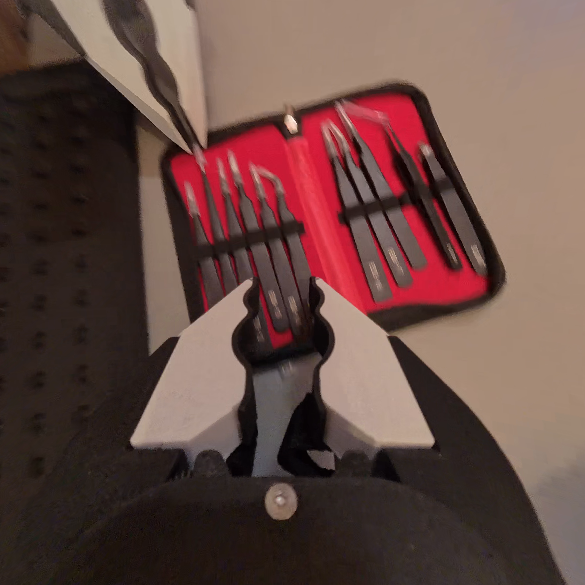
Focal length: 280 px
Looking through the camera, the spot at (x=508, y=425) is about 0.156 m away.
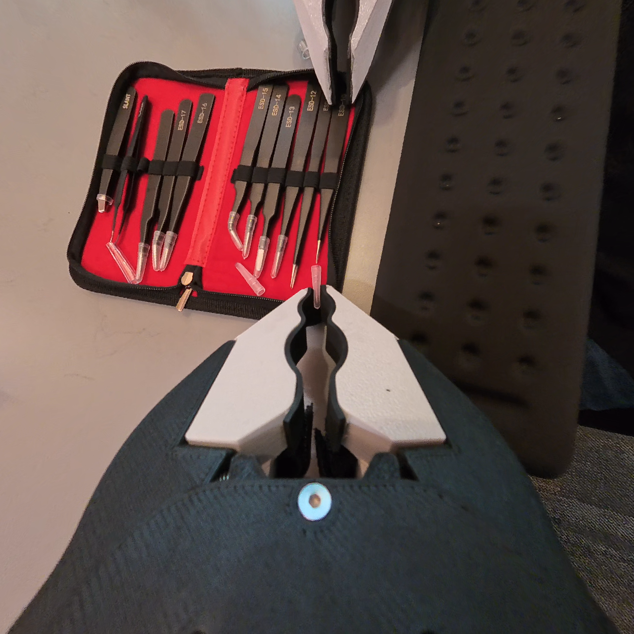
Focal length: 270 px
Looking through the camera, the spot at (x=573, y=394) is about 0.119 m away.
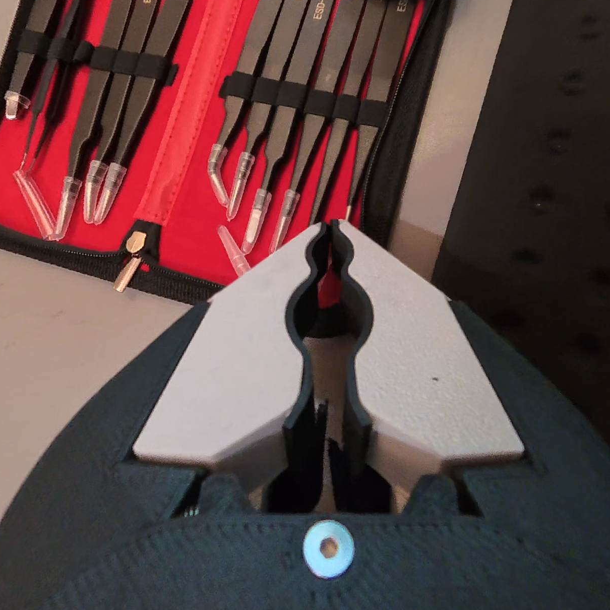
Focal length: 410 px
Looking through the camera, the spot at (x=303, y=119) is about 0.157 m away.
